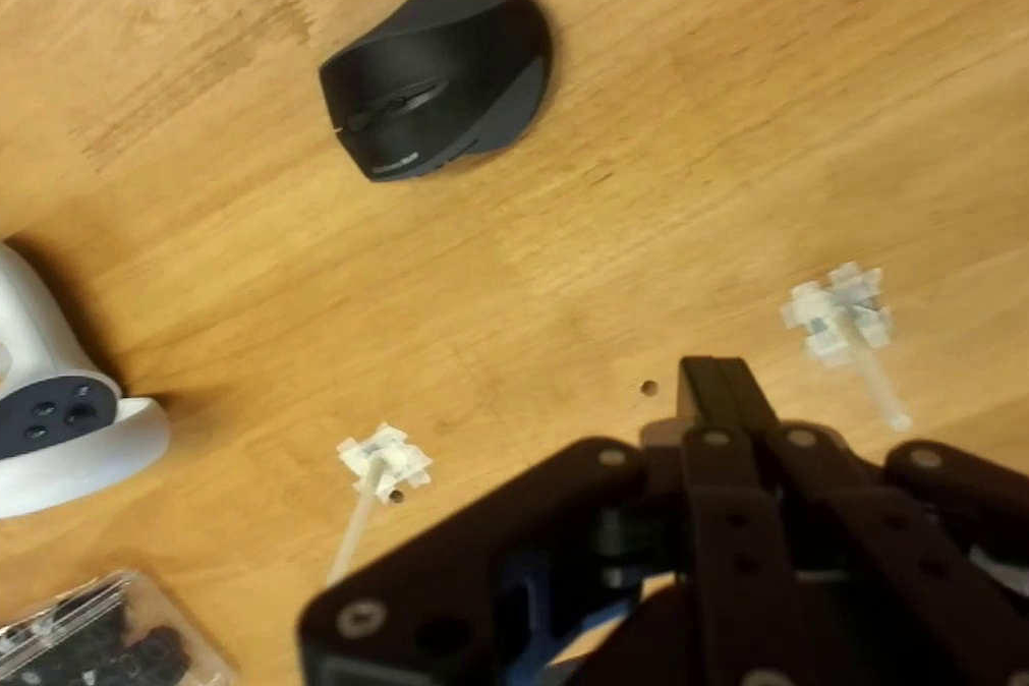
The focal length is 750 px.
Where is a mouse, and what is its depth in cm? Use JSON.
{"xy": [444, 69], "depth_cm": 29.9}
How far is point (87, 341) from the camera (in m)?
0.403
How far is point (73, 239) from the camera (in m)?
0.378
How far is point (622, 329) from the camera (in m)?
0.374
